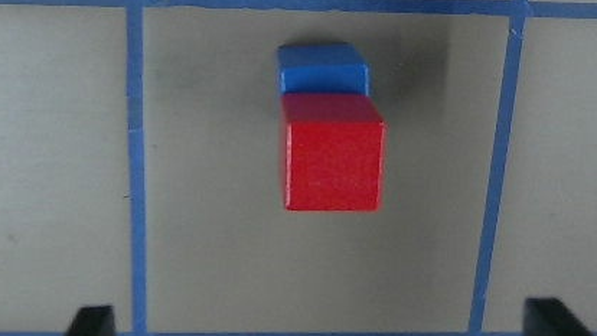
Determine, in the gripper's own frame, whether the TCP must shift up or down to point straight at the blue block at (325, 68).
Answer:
up
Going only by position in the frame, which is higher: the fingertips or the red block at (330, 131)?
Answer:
the red block at (330, 131)
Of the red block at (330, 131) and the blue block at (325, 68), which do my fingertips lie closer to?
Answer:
the red block
